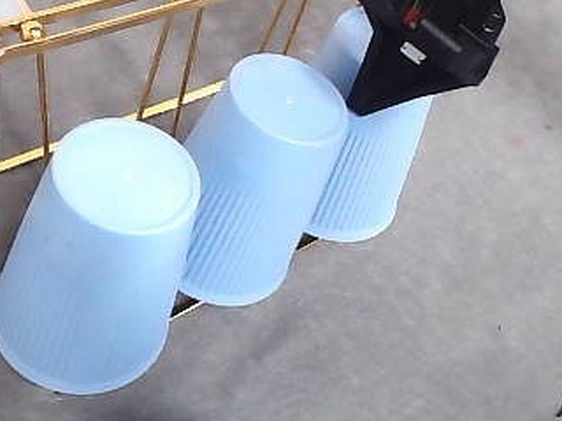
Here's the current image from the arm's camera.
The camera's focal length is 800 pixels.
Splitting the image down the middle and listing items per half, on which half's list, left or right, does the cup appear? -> left
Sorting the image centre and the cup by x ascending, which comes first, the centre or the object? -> the object
